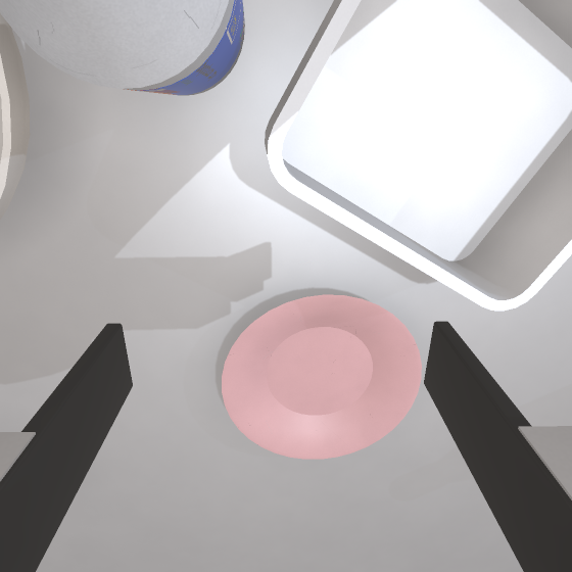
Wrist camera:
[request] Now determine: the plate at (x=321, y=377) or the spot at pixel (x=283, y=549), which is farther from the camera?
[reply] the spot at pixel (x=283, y=549)
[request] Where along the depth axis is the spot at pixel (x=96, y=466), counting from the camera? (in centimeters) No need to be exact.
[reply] about 32 centimeters
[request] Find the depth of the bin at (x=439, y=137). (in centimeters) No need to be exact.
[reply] about 23 centimeters
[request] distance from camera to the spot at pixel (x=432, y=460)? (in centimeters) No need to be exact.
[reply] about 35 centimeters
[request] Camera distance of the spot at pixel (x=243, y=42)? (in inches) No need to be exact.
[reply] about 8 inches
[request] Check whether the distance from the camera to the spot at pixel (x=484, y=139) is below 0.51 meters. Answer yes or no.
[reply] yes
